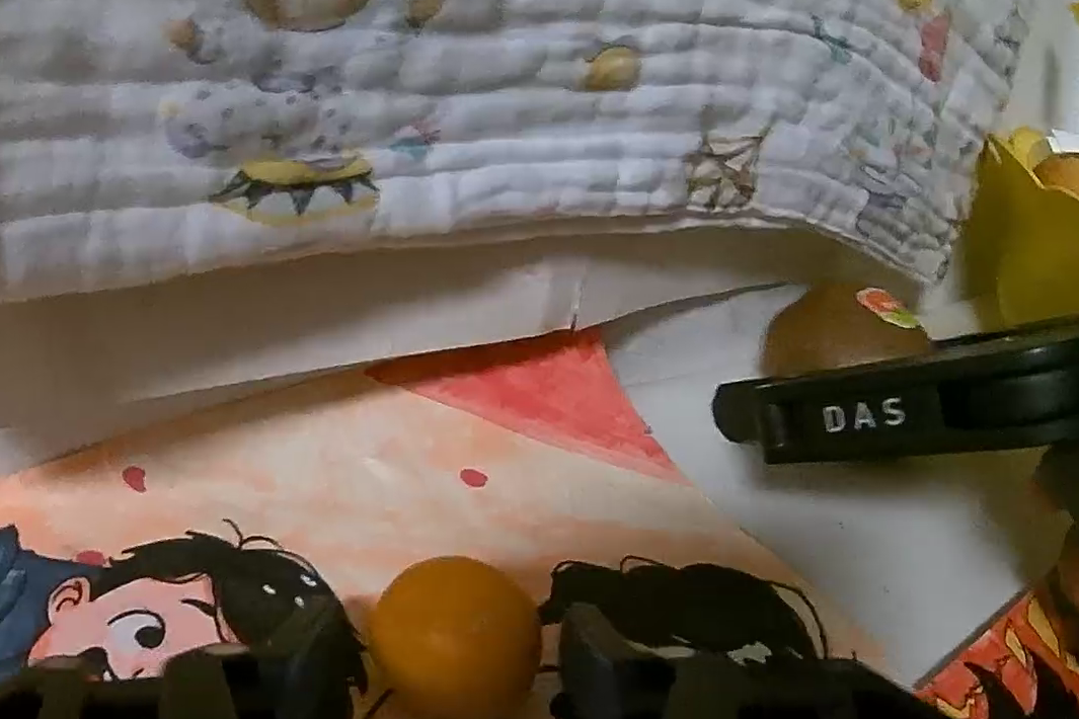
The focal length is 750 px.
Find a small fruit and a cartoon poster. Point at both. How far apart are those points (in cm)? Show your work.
Small fruit: pixel (455, 640), depth: about 13.9 cm
Cartoon poster: pixel (240, 506), depth: about 19.4 cm
Gap in the image plane: about 6.0 cm
Depth gap = 19.4 - 13.9 = 5.5 cm
Straight-line distance = sqrt(gap in the image plane^2 + depth gap^2) = sqrt(6.0^2 + 5.5^2) = 8.1 cm
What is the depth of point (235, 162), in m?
0.134
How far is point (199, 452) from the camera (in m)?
0.200
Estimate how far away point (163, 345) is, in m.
0.165
